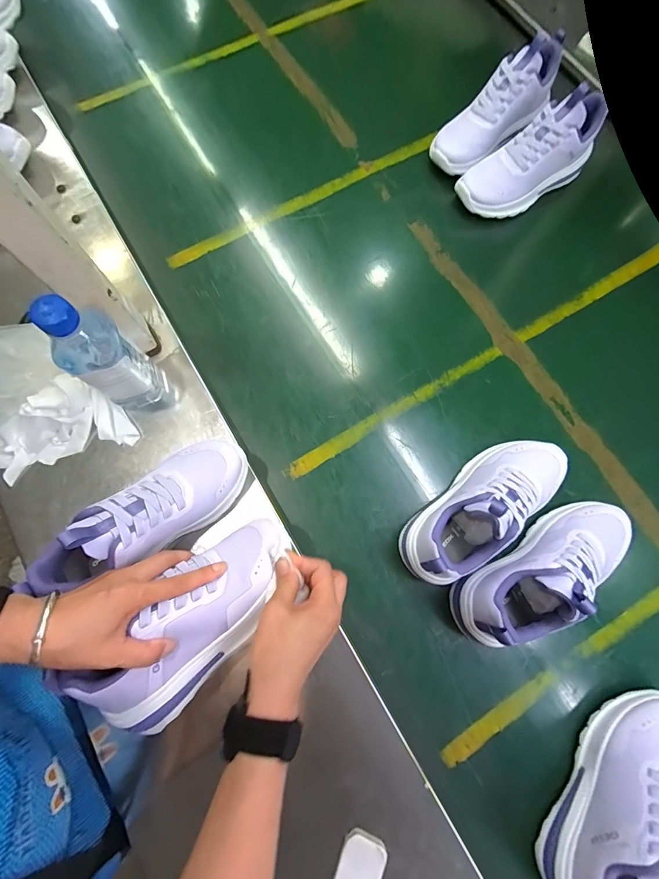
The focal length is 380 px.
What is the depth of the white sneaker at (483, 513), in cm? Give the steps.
Edge pixels: (415, 576), (551, 443)
Physical span across the line of sight ≈ 20.7 cm
Span in pixels = √((551 - 415)² + (576 - 443)²) = 190 px
Distance from the camera = focal length · physical span / span in pixels = 380 · 20.7 / 190 = 41.4 cm
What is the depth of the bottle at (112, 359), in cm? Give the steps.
Edge pixels: (41, 295), (158, 410)
Physical span across the line of sight ≈ 16.8 cm
Span in pixels = √((158 - 41)² + (410 - 295)²) = 164 px
Distance from the camera = focal length · physical span / span in pixels = 380 · 16.8 / 164 = 38.9 cm
